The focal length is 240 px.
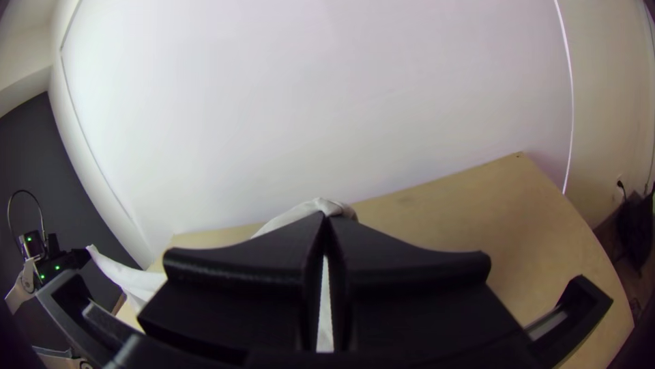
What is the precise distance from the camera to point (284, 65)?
46.5 centimetres

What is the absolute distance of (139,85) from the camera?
53.3cm

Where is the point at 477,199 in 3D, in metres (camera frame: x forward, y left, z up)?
(0.375, -0.288, -0.084)

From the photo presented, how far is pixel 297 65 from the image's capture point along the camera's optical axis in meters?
0.461

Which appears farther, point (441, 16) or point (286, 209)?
point (286, 209)

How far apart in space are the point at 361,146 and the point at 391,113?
10.1cm

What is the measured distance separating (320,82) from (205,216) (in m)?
0.591

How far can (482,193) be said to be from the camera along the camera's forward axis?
381 millimetres

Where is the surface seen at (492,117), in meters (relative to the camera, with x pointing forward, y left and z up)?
(0.438, -0.383, 0.089)

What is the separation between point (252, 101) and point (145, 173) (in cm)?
56.6

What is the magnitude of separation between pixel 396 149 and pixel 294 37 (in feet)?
1.068

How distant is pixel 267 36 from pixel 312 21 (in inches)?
3.99

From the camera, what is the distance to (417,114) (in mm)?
468

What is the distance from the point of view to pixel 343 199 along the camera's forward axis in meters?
0.584

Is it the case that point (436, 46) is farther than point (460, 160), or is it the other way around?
point (460, 160)

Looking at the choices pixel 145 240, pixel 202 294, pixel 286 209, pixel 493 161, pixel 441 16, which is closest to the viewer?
pixel 202 294

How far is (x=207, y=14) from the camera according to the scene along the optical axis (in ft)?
1.394

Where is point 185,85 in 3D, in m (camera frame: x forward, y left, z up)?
(0.513, 0.368, 0.185)

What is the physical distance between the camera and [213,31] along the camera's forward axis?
1.459 ft

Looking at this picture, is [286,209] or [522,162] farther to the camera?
[286,209]

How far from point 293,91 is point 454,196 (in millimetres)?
400

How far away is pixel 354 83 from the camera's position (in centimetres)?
46.2

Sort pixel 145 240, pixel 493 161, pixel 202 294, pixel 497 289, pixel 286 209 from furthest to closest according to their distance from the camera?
pixel 145 240
pixel 286 209
pixel 493 161
pixel 497 289
pixel 202 294
